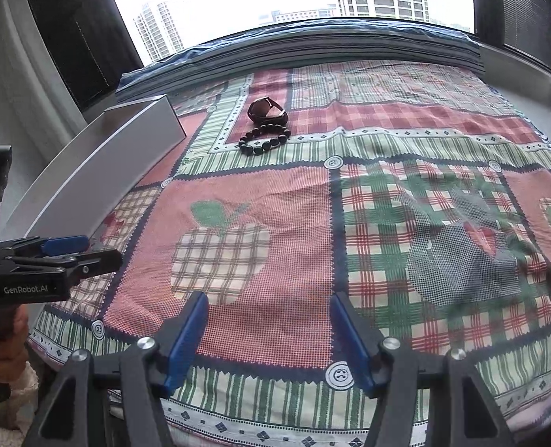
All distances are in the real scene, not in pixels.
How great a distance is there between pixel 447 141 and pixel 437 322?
10.36 inches

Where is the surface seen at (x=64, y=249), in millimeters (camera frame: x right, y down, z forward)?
(-217, 25, 178)

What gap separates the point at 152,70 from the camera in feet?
2.042

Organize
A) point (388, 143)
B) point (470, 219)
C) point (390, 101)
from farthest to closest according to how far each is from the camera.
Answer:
1. point (390, 101)
2. point (388, 143)
3. point (470, 219)

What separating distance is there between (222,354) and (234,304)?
4.4 centimetres

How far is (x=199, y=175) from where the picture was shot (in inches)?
13.14

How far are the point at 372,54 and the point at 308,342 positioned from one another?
0.663m

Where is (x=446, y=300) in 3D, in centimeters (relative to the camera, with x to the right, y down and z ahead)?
(13.7, 6.0, 15.1)

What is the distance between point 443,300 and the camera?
0.499ft

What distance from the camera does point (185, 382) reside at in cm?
16.0

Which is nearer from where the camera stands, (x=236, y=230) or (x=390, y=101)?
(x=236, y=230)

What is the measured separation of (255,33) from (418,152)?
0.570 m

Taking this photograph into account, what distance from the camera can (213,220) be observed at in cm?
27.0

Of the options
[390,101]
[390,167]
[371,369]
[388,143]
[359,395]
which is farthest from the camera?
[390,101]

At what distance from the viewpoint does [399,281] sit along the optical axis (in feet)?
0.579

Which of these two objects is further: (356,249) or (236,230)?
(236,230)

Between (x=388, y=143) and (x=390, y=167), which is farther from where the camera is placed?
(x=388, y=143)

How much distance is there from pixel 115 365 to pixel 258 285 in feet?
0.495

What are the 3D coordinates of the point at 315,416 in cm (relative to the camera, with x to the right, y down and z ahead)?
(2.9, 13.2, 12.7)

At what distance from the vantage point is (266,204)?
0.868 feet

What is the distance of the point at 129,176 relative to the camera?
356 millimetres

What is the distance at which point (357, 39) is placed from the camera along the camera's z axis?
18.36 inches

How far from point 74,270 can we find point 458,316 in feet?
0.921
